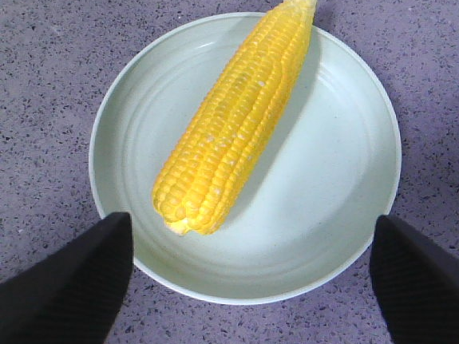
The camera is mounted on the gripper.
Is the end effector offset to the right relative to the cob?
yes

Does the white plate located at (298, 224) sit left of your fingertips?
no

